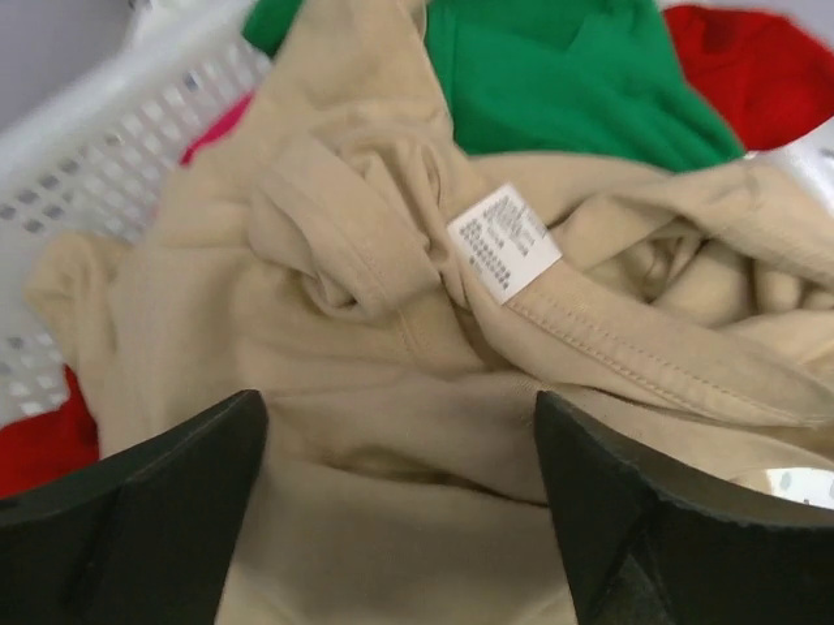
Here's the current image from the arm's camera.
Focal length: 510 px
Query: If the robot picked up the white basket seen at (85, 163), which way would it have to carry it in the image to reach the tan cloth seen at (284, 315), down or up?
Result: down
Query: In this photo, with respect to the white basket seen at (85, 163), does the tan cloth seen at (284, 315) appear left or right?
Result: right
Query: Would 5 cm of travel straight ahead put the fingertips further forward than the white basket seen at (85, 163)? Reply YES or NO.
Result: NO
